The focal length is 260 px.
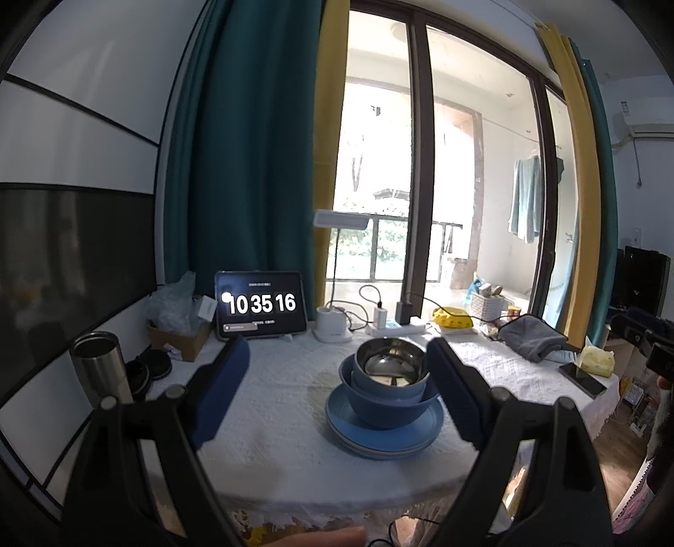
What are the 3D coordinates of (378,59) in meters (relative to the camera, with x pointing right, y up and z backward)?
(0.387, 1.930, -1.732)

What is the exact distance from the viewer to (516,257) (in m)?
2.339

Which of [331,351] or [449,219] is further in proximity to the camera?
[449,219]

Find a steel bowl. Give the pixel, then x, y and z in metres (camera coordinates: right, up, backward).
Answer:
(390, 364), at (0.085, -0.144, -0.375)

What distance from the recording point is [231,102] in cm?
55.7

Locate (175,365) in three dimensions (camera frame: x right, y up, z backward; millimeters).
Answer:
(-348, -206, -459)

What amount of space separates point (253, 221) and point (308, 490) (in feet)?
2.113

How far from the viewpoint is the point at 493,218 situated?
2.336 metres

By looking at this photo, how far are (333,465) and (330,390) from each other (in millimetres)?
188

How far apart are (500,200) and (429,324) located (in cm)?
223.4

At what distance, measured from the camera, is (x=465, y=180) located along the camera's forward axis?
89.42 inches

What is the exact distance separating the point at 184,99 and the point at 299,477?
849 mm

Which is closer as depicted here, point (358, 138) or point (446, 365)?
point (446, 365)

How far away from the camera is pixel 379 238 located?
7.854 ft

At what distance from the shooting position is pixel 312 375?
520 millimetres

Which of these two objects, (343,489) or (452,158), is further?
(452,158)

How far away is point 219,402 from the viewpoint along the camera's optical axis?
8.1cm

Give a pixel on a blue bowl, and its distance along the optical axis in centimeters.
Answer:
[379,406], 29.9 centimeters

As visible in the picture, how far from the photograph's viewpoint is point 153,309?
0.452 m

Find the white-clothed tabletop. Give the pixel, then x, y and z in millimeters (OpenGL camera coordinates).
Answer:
(274, 421), at (-101, -248, -367)
